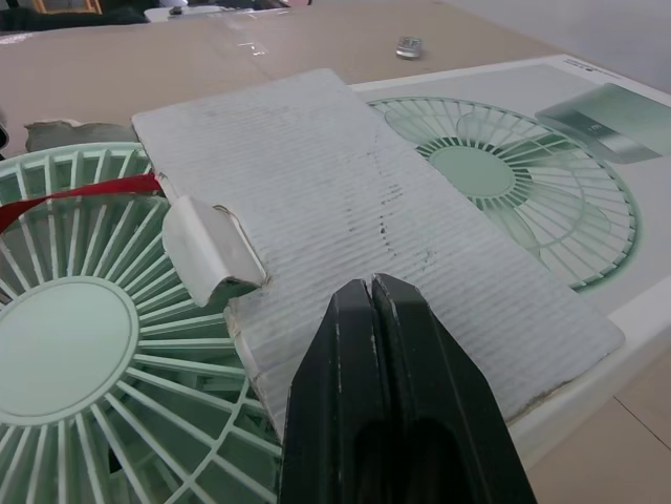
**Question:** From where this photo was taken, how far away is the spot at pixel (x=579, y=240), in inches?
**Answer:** 5.0 in.

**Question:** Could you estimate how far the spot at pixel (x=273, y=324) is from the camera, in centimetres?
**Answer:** 9.9 cm.

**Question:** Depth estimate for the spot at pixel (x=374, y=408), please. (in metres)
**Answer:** 0.061 m.

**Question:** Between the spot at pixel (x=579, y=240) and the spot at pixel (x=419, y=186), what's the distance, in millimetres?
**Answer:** 52 mm.

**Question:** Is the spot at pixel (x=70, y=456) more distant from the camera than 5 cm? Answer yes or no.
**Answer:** Yes.

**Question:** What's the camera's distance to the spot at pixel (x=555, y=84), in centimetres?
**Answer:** 20.5 cm.

